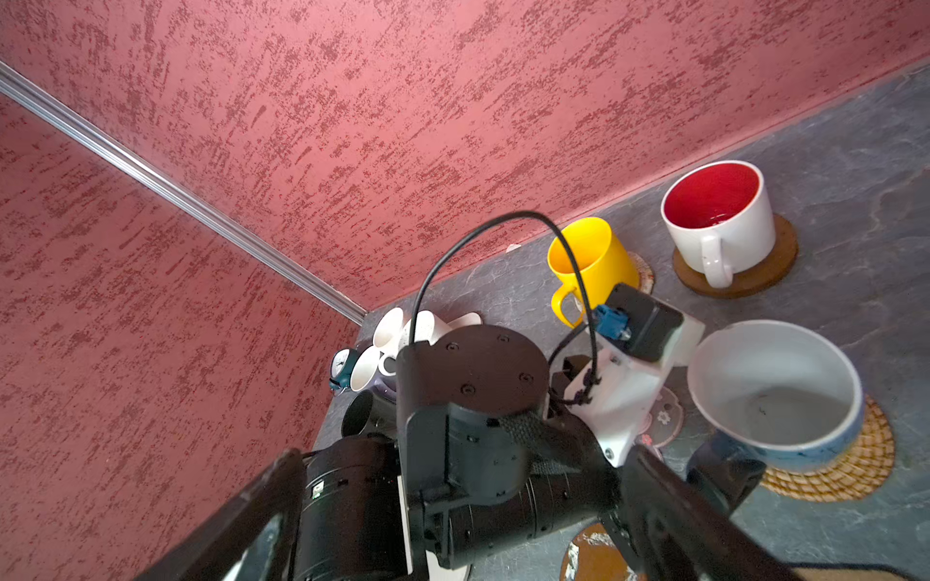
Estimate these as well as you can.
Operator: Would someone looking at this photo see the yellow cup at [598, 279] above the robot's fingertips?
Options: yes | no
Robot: yes
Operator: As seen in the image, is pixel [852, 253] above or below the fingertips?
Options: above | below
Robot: above
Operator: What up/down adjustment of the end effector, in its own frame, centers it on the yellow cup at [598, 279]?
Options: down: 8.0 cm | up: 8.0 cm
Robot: down: 8.0 cm
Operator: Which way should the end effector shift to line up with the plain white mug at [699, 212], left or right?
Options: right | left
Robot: right
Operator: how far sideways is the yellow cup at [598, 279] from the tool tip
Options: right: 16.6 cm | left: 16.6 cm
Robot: right: 16.6 cm
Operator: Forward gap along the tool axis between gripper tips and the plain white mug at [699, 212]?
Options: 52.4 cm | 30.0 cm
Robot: 30.0 cm
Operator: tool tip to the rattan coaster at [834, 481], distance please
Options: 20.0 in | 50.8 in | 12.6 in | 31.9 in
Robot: 12.6 in
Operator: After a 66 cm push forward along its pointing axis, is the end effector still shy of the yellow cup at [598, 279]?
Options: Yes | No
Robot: No
